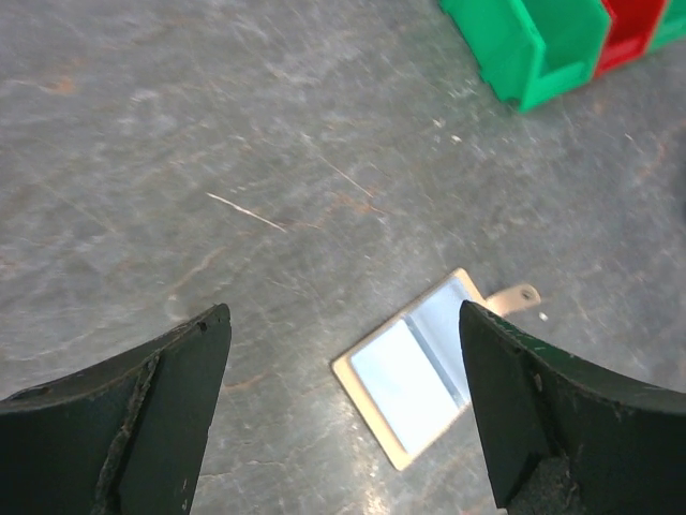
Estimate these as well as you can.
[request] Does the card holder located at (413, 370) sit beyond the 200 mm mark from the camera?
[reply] yes
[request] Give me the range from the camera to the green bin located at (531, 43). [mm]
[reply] about 396 mm
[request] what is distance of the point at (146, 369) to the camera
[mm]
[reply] about 88 mm
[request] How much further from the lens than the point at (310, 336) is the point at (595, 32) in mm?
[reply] about 104 mm
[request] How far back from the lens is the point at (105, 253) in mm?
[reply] about 305 mm
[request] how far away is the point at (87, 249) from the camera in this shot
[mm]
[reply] about 302 mm
